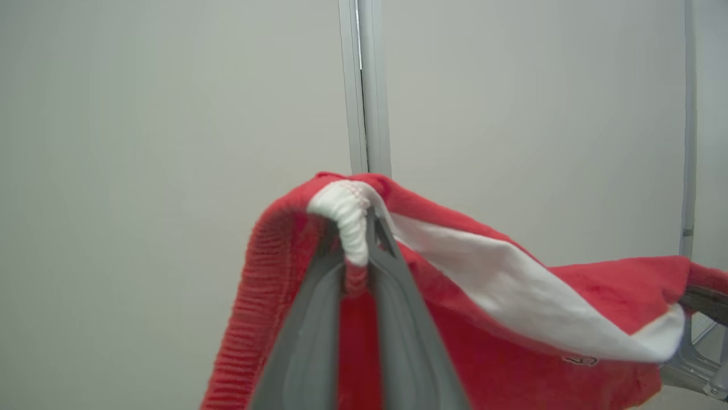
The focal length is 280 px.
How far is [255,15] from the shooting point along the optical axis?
1.383ft

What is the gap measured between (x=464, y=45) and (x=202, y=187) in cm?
50.7

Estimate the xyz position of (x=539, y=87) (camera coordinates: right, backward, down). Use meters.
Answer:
(0.349, -0.544, -0.218)

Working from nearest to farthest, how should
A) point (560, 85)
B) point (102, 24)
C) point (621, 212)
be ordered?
point (102, 24) → point (560, 85) → point (621, 212)

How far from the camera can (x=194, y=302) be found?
1.476ft

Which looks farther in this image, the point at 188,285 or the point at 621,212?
the point at 621,212

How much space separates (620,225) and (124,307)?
3.259ft

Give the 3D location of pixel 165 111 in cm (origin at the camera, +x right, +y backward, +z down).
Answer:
(-29.4, -41.1, -12.8)

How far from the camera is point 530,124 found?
0.55 meters

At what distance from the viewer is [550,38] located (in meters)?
0.53

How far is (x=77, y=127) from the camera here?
0.39 m

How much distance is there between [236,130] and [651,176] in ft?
2.91

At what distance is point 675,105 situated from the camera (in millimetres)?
614

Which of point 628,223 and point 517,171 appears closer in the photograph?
point 517,171

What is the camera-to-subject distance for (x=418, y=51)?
484 millimetres

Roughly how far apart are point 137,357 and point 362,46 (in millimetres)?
630

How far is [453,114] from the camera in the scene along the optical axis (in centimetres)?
51.4

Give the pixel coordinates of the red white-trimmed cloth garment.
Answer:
[598, 285]
